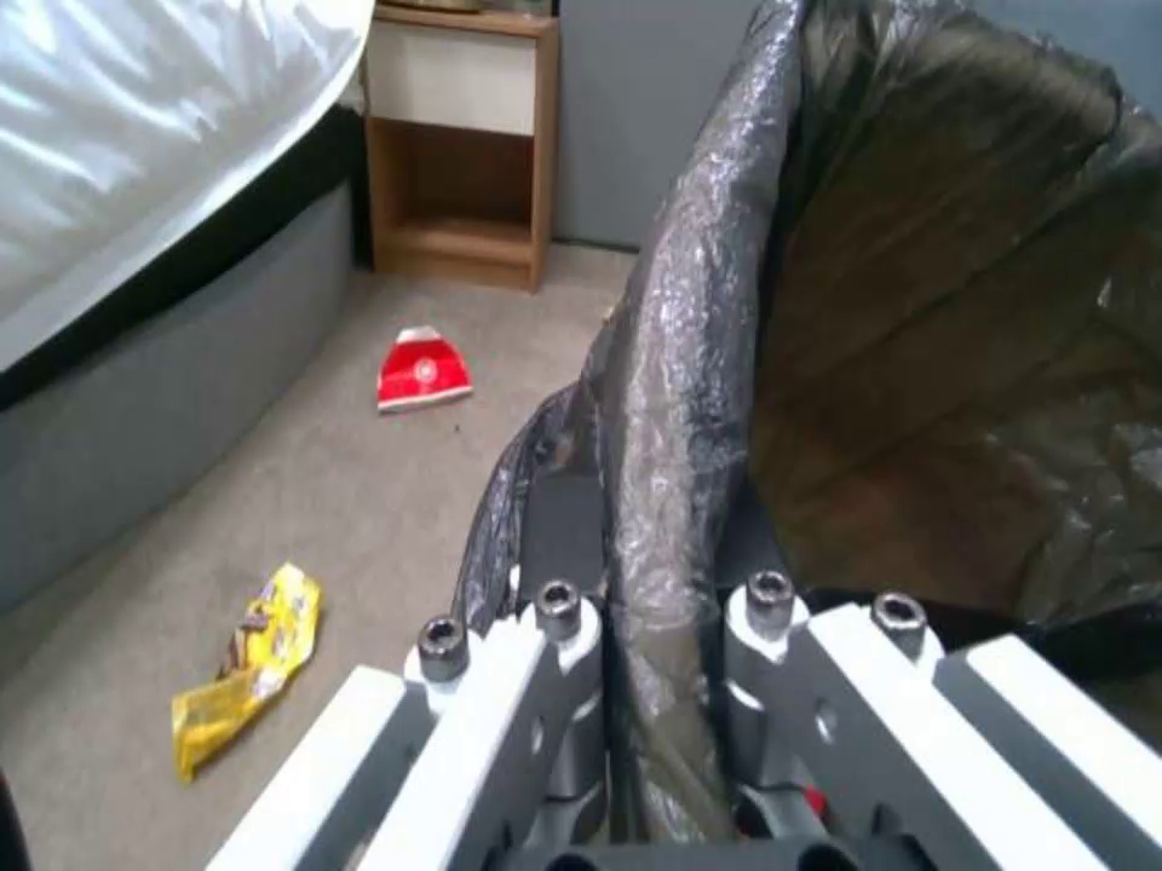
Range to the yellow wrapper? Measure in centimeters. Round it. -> 58 cm
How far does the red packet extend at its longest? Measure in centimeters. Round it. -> 15 cm
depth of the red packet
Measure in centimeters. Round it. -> 103 cm
